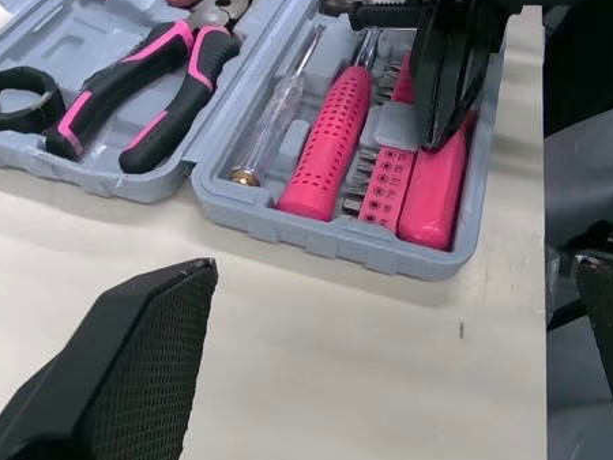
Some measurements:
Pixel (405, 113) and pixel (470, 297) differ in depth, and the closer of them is pixel (470, 297).
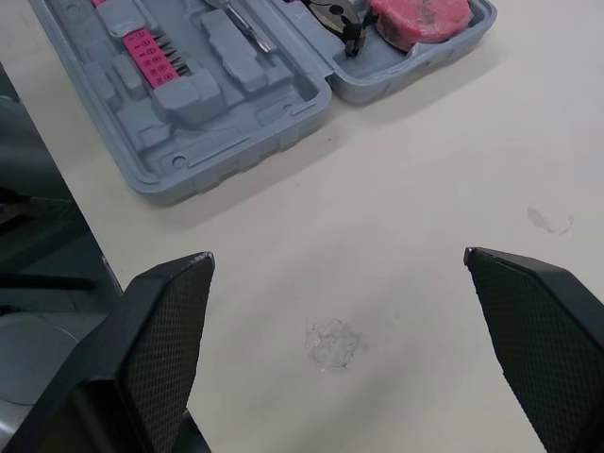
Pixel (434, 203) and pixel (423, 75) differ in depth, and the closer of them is pixel (434, 203).
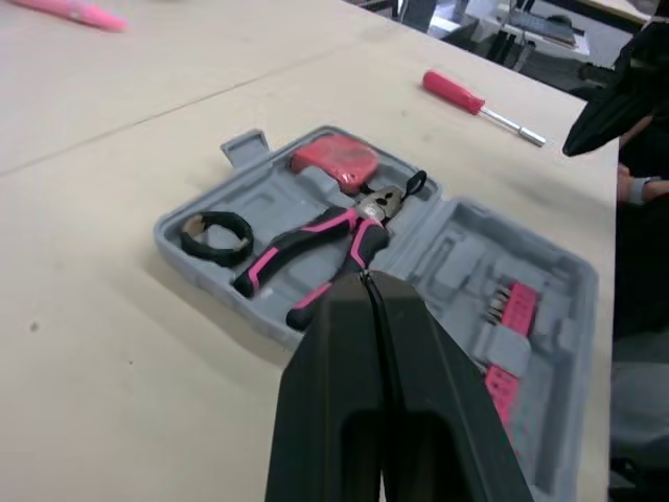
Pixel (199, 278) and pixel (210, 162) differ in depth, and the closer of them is pixel (199, 278).
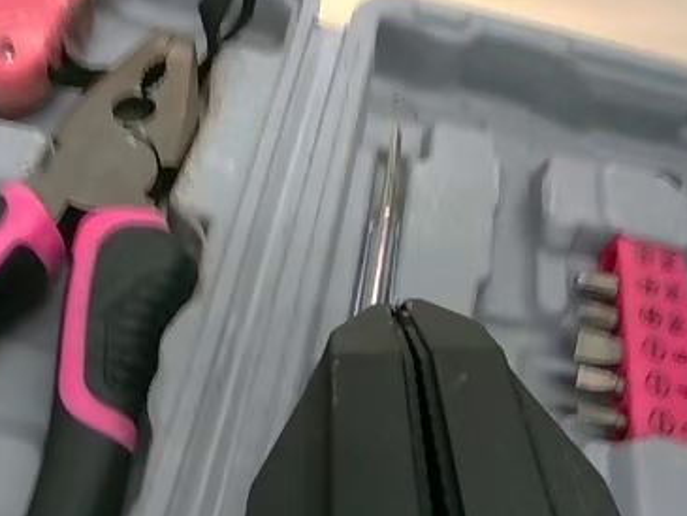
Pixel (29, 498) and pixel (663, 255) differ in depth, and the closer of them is pixel (29, 498).
